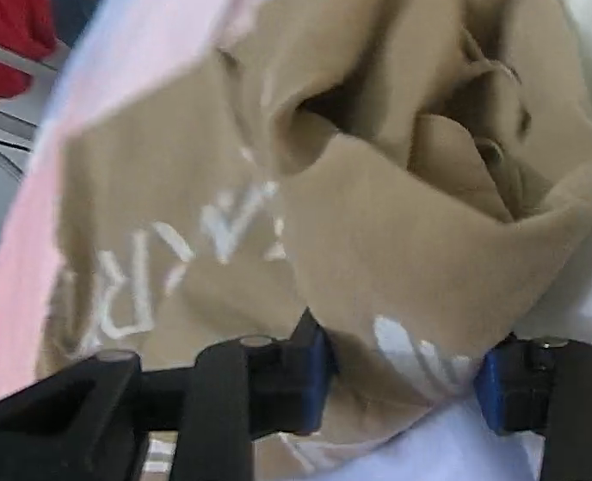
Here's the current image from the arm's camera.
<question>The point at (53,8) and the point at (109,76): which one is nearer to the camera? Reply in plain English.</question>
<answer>The point at (109,76), it seems.</answer>
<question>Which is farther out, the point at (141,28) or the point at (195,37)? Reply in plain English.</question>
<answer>The more distant is the point at (141,28).</answer>
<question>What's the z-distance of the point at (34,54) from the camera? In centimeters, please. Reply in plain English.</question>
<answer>That's 124.5 cm.</answer>
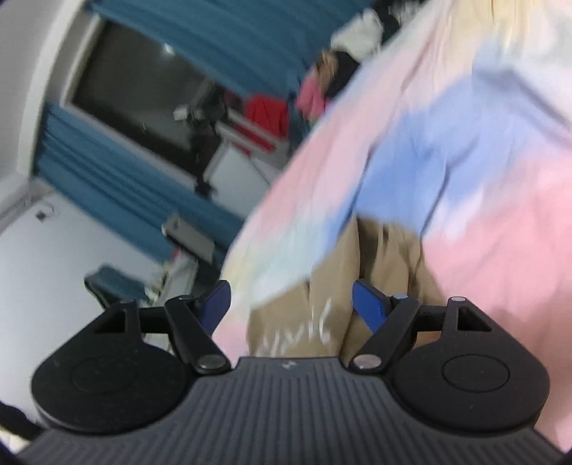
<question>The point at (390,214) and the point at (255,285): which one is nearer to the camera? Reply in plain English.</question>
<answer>The point at (390,214), it seems.</answer>
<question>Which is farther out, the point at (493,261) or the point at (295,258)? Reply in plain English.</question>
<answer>The more distant is the point at (295,258).</answer>
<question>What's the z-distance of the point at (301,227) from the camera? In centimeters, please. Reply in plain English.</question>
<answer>That's 51.7 cm.</answer>
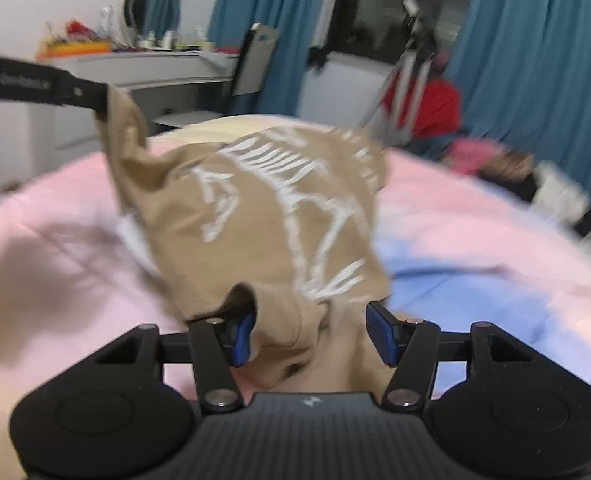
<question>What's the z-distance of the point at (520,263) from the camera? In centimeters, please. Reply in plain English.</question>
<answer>That's 34.4 cm.</answer>
